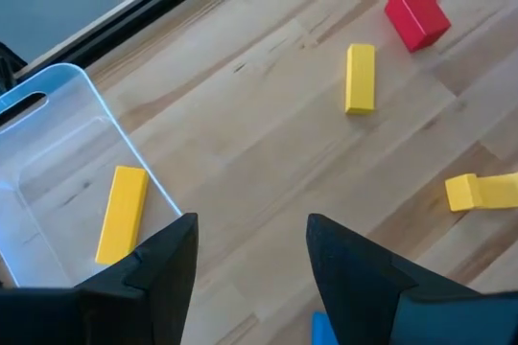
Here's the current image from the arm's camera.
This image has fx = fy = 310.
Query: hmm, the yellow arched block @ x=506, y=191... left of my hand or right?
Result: right
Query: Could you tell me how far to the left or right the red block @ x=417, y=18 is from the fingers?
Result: 17.9 centimeters right
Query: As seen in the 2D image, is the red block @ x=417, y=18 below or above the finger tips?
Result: above
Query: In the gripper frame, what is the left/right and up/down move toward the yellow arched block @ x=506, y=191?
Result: 24.0 centimeters right, 5.3 centimeters down
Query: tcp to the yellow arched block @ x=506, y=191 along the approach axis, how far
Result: ~16.2 centimeters
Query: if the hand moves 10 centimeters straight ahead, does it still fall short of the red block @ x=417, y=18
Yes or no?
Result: yes
